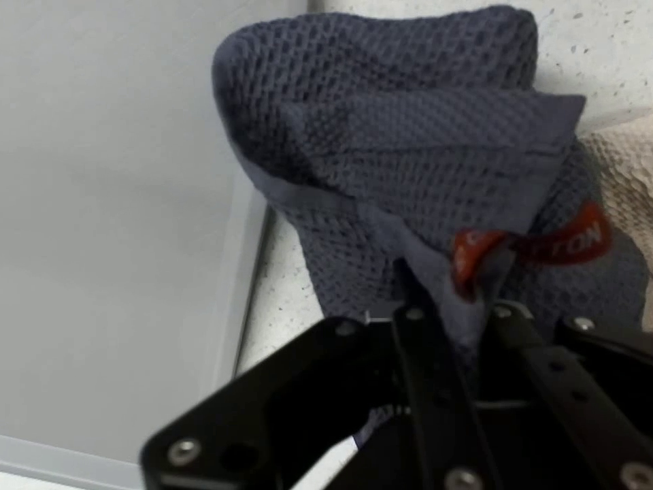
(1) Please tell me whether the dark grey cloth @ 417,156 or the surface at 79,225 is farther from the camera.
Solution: The surface at 79,225.
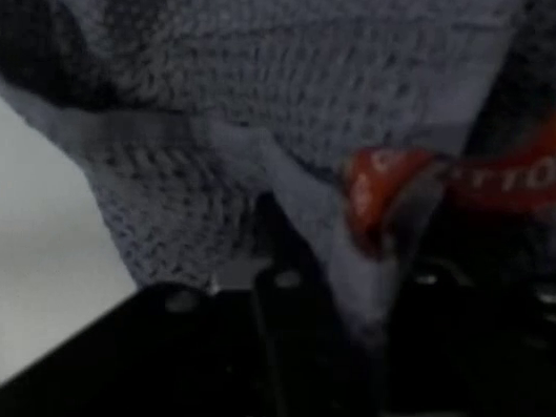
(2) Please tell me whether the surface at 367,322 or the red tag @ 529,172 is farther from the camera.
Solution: The red tag @ 529,172.
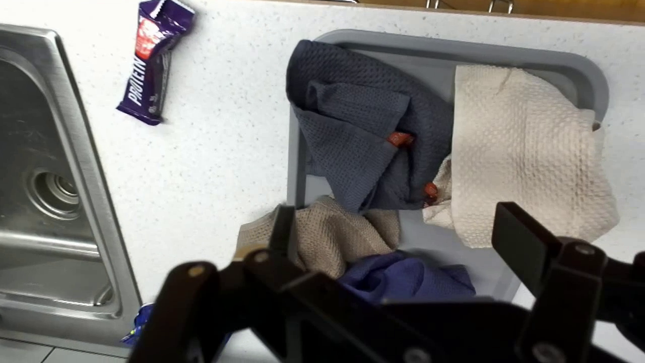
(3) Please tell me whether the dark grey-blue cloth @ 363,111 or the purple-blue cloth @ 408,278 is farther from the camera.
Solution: The purple-blue cloth.
